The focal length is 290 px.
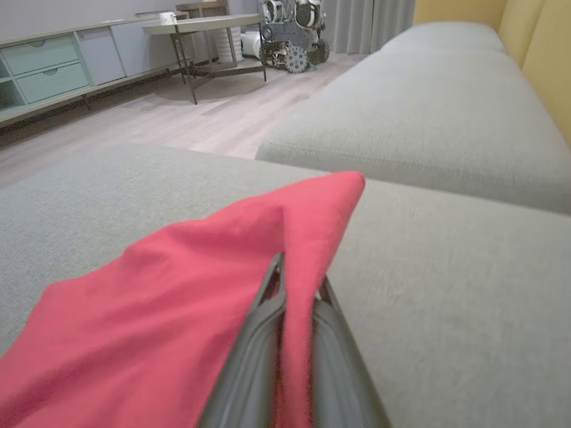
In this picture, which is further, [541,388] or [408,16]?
[408,16]

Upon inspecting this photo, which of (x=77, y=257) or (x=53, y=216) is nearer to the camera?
(x=77, y=257)

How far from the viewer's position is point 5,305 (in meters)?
0.230

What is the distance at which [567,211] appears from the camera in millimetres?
407

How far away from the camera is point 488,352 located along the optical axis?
0.165 meters

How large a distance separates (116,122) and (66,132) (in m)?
0.285

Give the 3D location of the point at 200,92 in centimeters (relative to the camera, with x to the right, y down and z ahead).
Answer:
(-63.2, -90.7, 229.2)

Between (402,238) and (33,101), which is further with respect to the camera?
(33,101)

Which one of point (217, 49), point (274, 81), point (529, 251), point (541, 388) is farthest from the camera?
point (217, 49)

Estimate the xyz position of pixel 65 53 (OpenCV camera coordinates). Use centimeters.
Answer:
(-131.7, -96.2, 181.8)

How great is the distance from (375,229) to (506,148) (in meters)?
0.341

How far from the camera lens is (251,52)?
3249 mm

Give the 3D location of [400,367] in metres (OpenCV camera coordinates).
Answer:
(0.067, 0.090, 0.163)

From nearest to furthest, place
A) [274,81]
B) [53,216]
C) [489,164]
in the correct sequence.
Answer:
1. [53,216]
2. [489,164]
3. [274,81]

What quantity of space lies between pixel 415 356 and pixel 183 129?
1718 millimetres

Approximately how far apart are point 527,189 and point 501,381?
1.246ft

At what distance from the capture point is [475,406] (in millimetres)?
141

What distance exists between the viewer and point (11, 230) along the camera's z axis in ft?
1.050

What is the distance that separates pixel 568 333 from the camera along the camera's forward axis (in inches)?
6.73

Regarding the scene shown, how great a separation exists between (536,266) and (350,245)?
0.486 feet

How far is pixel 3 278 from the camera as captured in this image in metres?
0.257

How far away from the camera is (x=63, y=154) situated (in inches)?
59.38

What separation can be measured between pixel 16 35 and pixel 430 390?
8.356ft
